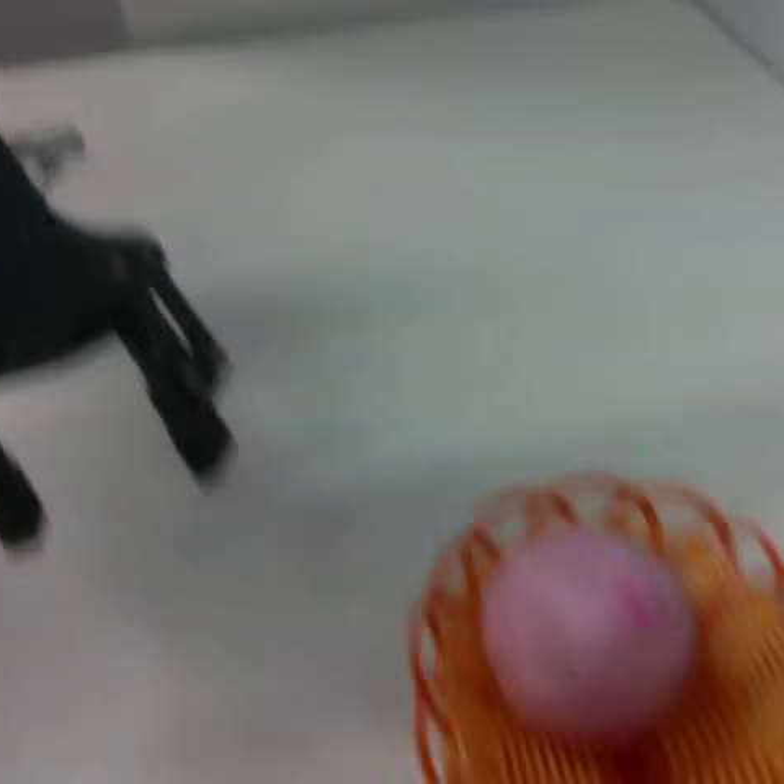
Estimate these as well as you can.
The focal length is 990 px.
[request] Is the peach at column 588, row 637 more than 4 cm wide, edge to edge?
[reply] yes
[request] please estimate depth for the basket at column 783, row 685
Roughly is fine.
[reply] Roughly 30 cm from the viewpoint.
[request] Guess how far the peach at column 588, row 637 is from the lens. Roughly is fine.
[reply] Maybe 27 cm.
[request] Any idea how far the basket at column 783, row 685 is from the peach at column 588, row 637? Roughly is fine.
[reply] About 7 cm, straight-line.
